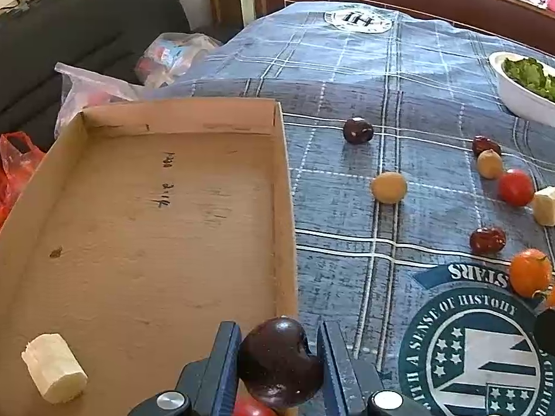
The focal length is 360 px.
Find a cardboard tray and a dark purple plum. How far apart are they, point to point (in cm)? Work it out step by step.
Cardboard tray: pixel (132, 229), depth: about 25.6 cm
Dark purple plum: pixel (279, 363), depth: about 10.3 cm
Gap in the image plane: about 11.8 cm
Depth gap = 25.6 - 10.3 = 15.3 cm
Distance = sqrt(gap in the image plane^2 + depth gap^2) = sqrt(11.8^2 + 15.3^2) = 19.3 cm
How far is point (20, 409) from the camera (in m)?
0.163
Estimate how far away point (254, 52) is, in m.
0.473
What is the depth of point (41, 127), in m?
0.831
